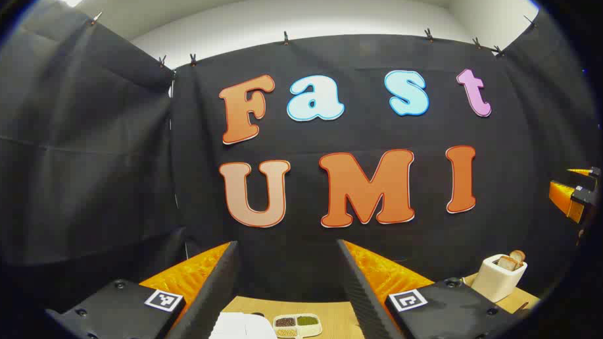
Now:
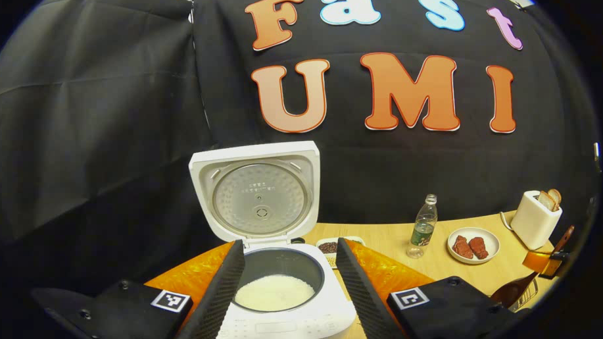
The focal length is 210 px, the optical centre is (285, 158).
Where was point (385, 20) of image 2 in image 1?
[347, 113]
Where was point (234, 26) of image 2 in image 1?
[208, 110]
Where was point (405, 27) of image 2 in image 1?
[366, 120]
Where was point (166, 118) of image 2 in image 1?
[139, 200]
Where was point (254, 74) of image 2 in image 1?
[222, 168]
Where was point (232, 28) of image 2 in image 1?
[206, 113]
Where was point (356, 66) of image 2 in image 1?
[315, 167]
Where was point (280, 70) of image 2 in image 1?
[245, 168]
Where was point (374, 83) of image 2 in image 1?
[331, 185]
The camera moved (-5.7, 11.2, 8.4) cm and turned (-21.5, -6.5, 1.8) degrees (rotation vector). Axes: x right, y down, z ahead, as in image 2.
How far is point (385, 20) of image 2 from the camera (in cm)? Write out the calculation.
Match in image 1: (347, 113)
Lens distortion: too large to triangulate
Depth by eye ~ 54.8 cm
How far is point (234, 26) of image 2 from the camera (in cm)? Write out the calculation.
Match in image 1: (208, 110)
Lens distortion: too large to triangulate
Depth by eye ~ 84.2 cm
